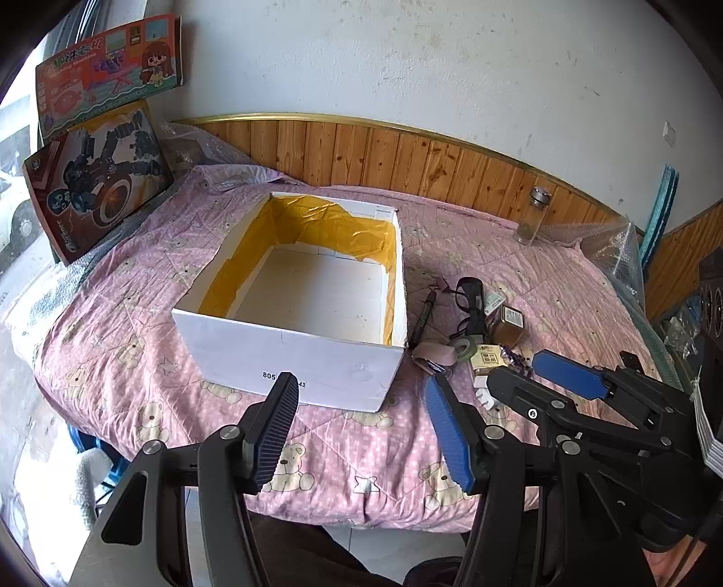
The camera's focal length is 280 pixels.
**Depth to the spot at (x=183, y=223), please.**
The spot at (x=183, y=223) sits about 54.2 centimetres away.

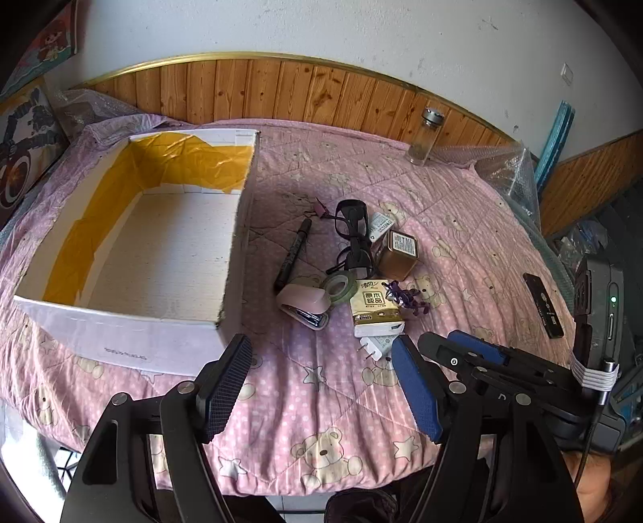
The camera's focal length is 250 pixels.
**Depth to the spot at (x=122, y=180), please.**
The spot at (x=122, y=180) sits about 30.0 centimetres away.

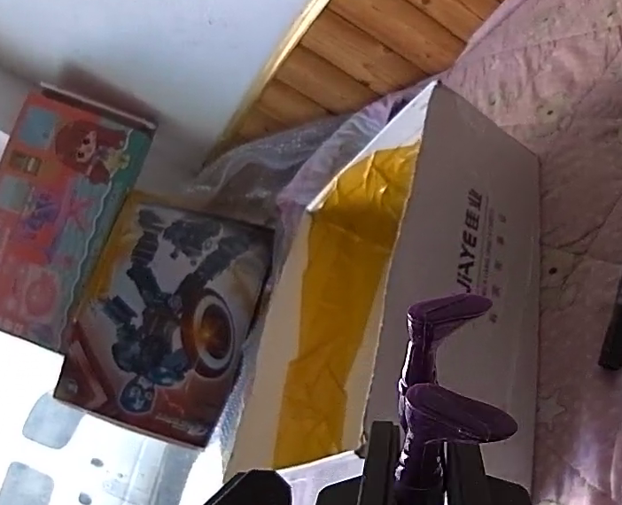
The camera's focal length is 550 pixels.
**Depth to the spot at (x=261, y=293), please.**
The spot at (x=261, y=293) sits about 104.1 centimetres away.

